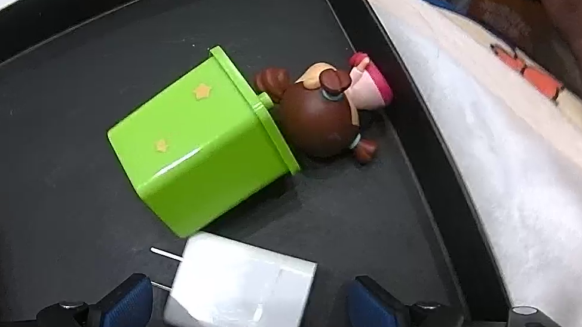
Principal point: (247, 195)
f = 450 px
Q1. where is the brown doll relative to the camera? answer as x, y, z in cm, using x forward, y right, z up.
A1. (15.0, 2.7, 2.2)

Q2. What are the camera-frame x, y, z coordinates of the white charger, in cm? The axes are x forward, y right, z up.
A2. (14.4, -0.3, -4.0)

